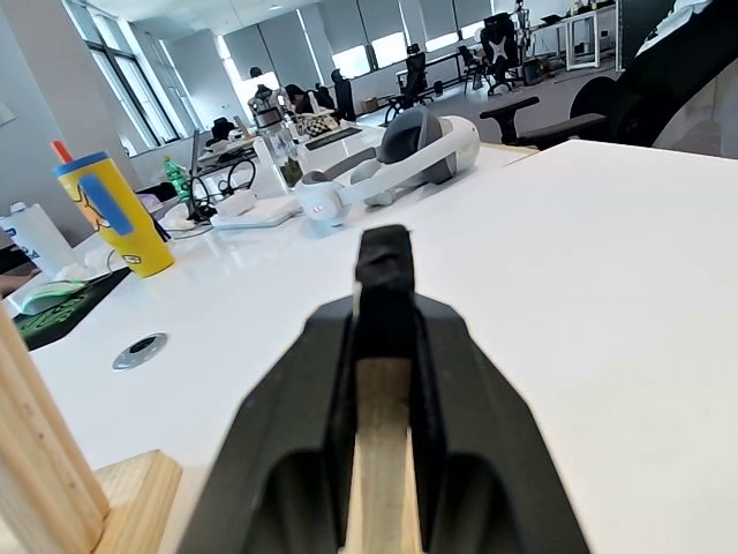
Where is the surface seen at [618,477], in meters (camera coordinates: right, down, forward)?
(0.104, 0.078, 0.148)

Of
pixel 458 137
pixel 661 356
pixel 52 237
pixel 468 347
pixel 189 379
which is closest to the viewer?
pixel 468 347

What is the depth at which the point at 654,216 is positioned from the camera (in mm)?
294

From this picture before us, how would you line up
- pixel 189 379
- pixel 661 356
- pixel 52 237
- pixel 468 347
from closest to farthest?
pixel 468 347, pixel 661 356, pixel 189 379, pixel 52 237

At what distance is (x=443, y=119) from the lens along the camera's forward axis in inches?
21.00

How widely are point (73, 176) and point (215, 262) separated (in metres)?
0.243

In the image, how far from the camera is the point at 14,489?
0.137 meters

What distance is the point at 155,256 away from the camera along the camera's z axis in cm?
63.9

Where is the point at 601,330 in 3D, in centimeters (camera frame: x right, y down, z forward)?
(13.9, 2.2, 21.5)

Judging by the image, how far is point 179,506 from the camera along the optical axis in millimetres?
205

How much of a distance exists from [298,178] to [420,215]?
0.541 metres

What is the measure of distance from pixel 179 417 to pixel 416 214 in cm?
35.7

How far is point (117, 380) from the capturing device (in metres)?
0.352

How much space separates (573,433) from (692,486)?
0.150 feet

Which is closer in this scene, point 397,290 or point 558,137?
point 397,290

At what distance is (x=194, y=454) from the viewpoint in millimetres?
235

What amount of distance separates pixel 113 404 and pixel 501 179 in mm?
512

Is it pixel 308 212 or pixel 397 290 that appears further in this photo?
pixel 308 212

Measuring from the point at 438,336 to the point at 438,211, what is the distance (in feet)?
1.330

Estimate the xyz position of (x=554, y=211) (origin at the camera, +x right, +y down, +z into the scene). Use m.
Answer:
(0.184, -0.084, 0.358)

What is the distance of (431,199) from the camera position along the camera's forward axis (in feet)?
1.660

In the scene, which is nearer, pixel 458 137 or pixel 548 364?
pixel 548 364

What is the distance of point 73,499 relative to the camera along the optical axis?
0.161 metres
